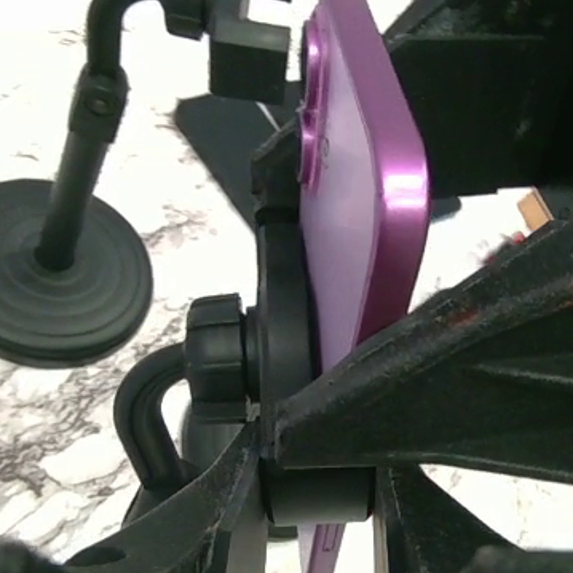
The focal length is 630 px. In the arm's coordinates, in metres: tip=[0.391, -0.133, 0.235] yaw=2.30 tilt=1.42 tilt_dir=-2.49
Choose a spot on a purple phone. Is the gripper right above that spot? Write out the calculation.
Purple phone: pixel (364, 203)
Going straight down, the gripper lands at: (325, 440)
Error right in the picture ≈ -0.029 m (measured parallel to the ground, though from here the point appears right of the landing spot)
Error up in the picture ≈ 0.005 m
Picture right, in the arm's axes = (cos(yaw), sin(yaw)) = (cos(2.30), sin(2.30)) = (-0.666, 0.746)
Picture up, in the arm's axes = (-sin(yaw), cos(yaw)) = (-0.746, -0.666)
Move = error right * picture right + error up * picture up = -0.029 * (-0.666, 0.746) + 0.005 * (-0.746, -0.666) = (0.016, -0.025) m
Goal = tip + move = (0.391, -0.133) + (0.016, -0.025) = (0.407, -0.158) m
Length of the move = sqrt(0.016^2 + (-0.025)^2) = 0.030 m
Lined up (within 0.02 m)? 0.030 >= 0.02, so no
